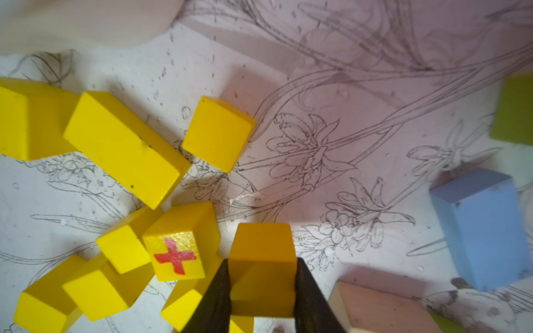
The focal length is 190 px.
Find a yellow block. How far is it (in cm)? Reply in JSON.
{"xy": [106, 131], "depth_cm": 9.8}
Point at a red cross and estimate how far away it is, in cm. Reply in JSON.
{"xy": [175, 257], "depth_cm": 9.8}
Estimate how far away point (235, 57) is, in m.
0.099
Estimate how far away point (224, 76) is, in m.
0.101
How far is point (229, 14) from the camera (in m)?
0.094
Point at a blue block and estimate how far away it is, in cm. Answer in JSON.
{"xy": [476, 206], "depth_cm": 9.4}
